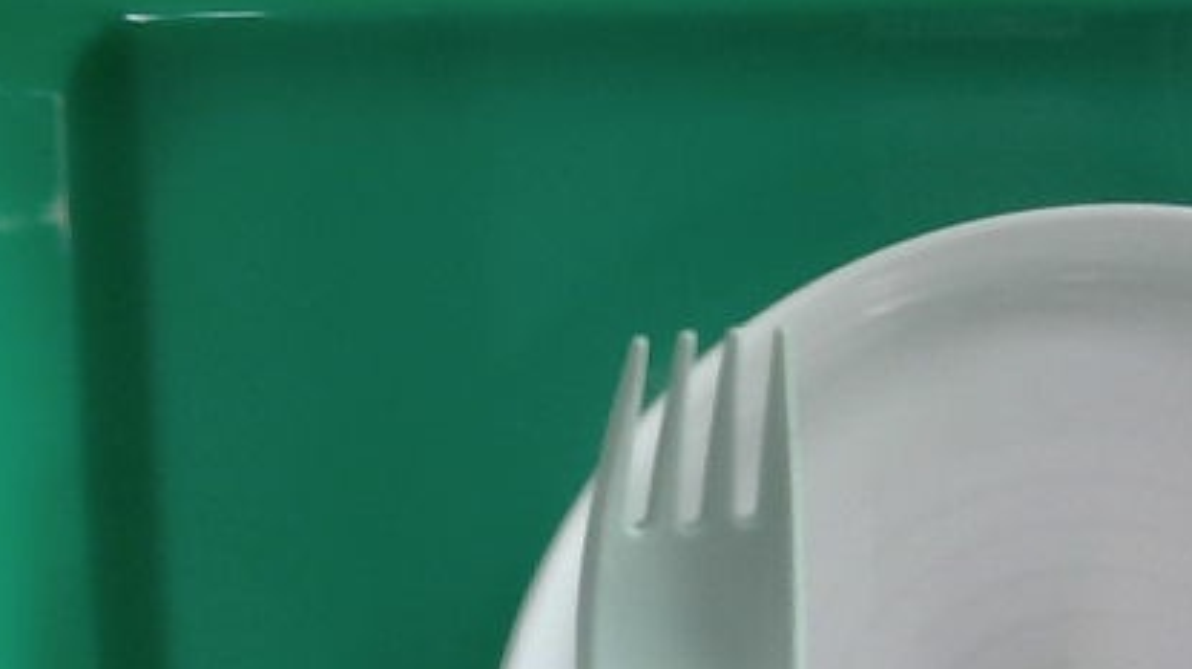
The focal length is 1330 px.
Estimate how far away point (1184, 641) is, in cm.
20.6
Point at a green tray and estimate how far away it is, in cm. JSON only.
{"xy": [262, 391], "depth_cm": 20.7}
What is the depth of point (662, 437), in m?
0.16
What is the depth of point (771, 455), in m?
0.16
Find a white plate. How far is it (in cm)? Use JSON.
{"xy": [1184, 561], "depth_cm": 20.6}
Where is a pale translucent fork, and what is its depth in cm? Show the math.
Location: (687, 604)
Edge pixels: (578, 617), (797, 617)
Apparent size = 797 - 578 = 219 px
Real size: about 2.4 cm
Depth = focal length * real size / apparent size = 1330 * 2.4 / 219 = 14.6 cm
